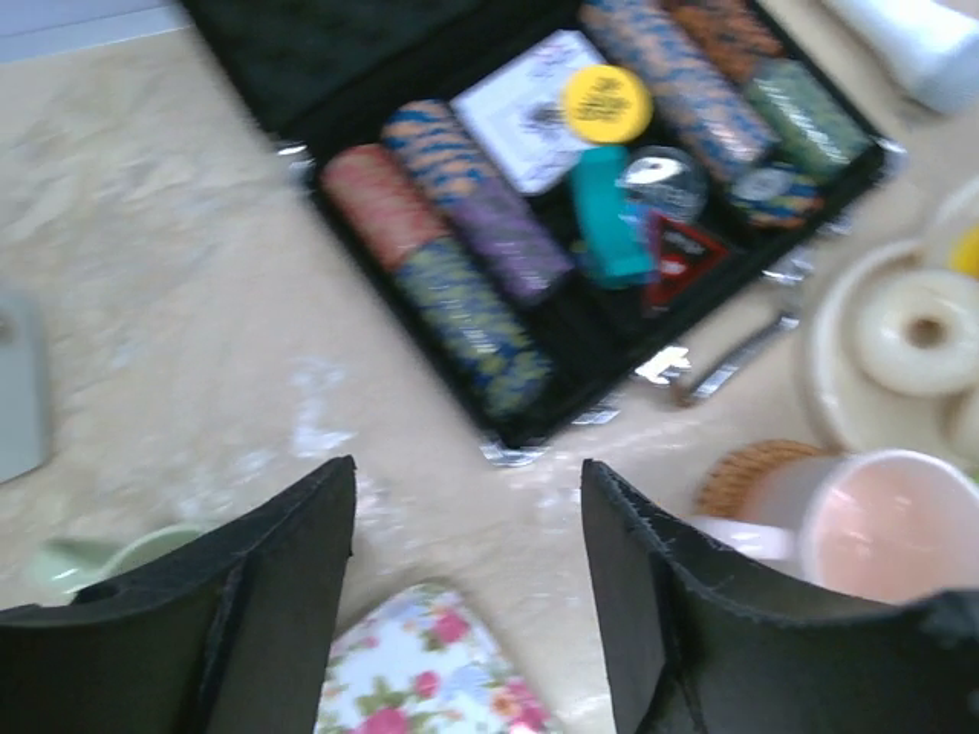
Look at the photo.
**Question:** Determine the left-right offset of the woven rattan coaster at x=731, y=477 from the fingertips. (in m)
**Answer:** Around 0.141 m right.

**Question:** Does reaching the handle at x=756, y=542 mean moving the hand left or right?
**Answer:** Looks like right.

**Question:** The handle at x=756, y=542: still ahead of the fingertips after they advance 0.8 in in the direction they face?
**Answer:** yes

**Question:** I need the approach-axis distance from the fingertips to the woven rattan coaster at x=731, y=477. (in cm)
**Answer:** 9.9 cm.

